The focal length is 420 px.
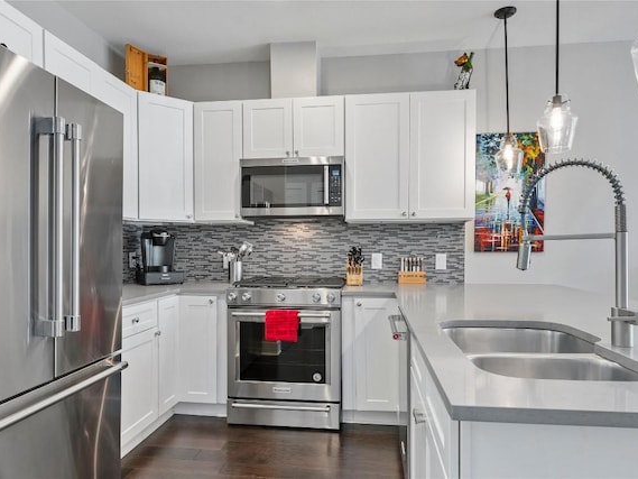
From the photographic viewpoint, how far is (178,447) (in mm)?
2470

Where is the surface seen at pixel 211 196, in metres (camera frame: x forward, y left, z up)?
(3.15, 0.81, 0.32)

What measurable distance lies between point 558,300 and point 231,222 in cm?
225

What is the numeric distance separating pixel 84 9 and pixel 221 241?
72.3 inches

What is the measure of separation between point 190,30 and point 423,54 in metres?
1.76

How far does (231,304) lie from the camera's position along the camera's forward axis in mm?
2812

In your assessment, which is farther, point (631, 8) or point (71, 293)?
point (631, 8)

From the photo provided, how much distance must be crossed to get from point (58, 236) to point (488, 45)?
3195mm

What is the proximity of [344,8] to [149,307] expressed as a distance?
2.27m

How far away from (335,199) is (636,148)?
229 cm

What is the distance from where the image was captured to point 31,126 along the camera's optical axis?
126 cm

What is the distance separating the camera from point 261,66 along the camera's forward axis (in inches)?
136

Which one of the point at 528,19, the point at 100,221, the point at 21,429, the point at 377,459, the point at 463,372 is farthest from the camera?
the point at 528,19

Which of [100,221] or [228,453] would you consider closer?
[100,221]

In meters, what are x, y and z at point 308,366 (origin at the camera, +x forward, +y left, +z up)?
(2.76, 0.07, -0.84)

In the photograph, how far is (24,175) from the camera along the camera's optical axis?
1233mm

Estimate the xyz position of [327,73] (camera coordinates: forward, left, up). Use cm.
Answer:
(337, -7, 134)

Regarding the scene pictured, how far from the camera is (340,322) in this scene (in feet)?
9.01

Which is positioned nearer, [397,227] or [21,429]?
[21,429]

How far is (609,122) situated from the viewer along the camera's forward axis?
3.13 metres

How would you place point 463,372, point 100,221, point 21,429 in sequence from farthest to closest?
point 100,221 → point 21,429 → point 463,372

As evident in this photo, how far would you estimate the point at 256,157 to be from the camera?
3.10 metres

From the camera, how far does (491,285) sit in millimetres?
3031
